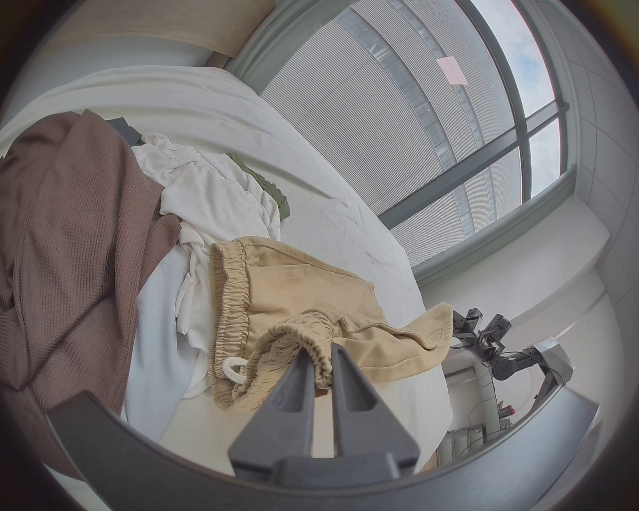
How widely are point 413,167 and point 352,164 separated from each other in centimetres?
49.6

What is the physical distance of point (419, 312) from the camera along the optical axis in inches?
34.99

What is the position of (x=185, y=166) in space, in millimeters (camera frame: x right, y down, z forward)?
(-182, -122, 182)

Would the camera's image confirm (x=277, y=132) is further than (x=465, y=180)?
No

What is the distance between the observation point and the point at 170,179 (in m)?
0.161

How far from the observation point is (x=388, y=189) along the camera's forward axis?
129.0cm

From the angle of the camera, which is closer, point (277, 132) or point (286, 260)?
point (286, 260)

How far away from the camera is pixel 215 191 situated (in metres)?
0.190

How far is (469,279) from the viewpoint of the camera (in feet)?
4.999

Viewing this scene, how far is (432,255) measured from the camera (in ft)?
5.531

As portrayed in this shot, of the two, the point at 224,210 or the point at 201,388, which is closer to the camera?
the point at 201,388

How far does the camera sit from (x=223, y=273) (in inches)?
5.79

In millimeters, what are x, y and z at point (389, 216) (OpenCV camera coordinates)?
(616, -345, 1419)

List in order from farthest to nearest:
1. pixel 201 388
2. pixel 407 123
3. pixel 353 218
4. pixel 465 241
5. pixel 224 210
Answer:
pixel 465 241, pixel 407 123, pixel 353 218, pixel 224 210, pixel 201 388

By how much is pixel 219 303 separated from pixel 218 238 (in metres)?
0.071

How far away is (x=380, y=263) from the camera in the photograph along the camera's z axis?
717 mm

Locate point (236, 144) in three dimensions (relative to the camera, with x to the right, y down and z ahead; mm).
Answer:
(-191, -260, 333)

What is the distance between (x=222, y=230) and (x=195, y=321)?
0.098 metres

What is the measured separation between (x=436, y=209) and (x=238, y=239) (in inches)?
64.87

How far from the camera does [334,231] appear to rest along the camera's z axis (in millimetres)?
513

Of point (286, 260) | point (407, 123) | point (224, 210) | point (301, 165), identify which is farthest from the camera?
point (407, 123)

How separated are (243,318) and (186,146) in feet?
0.869

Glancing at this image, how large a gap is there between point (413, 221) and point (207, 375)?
1661 mm
